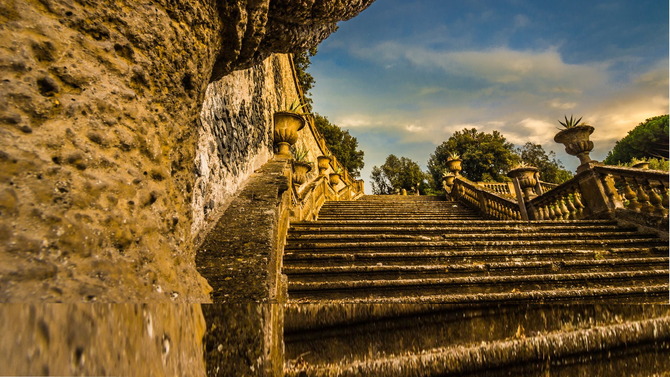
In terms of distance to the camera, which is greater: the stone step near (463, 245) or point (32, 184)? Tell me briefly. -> the stone step near (463, 245)
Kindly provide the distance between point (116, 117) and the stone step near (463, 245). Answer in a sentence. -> My estimate is 382 centimeters.
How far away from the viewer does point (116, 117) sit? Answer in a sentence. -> That's 170 centimeters.
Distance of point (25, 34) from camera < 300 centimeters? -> Yes
